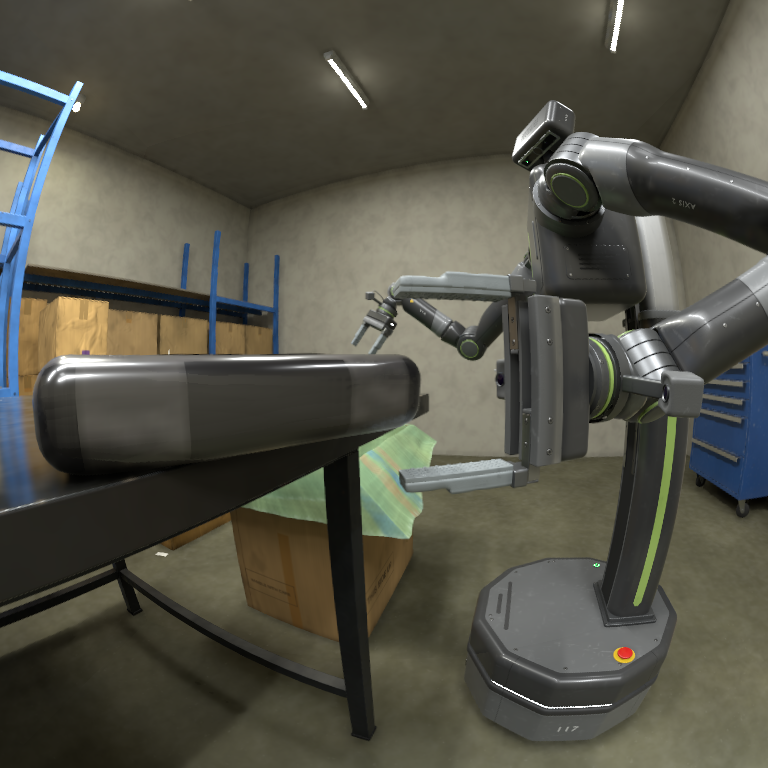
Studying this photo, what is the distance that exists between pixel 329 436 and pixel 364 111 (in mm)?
3144

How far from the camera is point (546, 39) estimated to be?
1317 millimetres

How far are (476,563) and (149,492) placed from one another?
4.854ft

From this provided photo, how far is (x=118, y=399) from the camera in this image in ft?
0.315

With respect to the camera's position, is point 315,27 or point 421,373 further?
point 421,373

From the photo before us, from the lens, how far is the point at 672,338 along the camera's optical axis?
22.4 centimetres

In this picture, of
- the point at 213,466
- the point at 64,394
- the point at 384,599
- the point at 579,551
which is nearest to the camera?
the point at 64,394

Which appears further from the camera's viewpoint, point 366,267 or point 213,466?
point 366,267

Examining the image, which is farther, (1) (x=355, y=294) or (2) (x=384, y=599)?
(1) (x=355, y=294)

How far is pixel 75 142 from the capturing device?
1.641m

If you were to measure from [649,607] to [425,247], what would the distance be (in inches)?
129.35

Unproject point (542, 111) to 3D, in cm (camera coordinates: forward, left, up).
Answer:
(53.5, -33.8, 58.1)

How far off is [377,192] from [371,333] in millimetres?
1550

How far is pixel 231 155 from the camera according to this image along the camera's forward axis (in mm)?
2728

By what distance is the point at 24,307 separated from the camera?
1.167 m

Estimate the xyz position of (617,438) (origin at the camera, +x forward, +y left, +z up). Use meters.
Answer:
(2.672, -2.120, -0.495)

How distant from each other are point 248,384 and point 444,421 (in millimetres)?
3196

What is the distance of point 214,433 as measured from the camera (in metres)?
0.123

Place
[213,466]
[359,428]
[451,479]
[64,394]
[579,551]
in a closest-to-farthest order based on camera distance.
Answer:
[64,394], [213,466], [359,428], [451,479], [579,551]

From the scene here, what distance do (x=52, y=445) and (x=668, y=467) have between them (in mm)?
777

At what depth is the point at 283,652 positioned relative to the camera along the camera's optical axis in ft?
2.604

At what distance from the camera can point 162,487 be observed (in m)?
0.114

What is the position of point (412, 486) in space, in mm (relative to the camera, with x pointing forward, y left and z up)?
(206, -17, -62)
